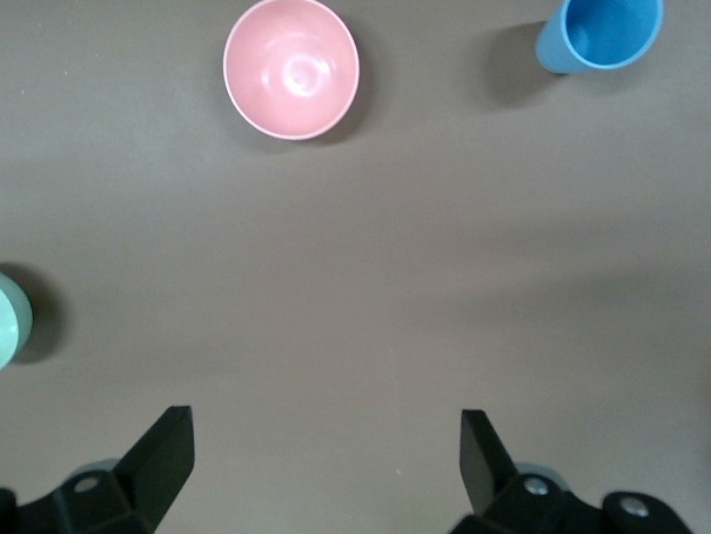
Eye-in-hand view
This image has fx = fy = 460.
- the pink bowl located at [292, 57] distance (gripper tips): 42.3 centimeters
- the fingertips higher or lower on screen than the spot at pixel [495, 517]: higher
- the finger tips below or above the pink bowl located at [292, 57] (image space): below
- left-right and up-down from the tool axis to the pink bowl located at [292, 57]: left by 6.0 centimeters / up by 23.1 centimeters
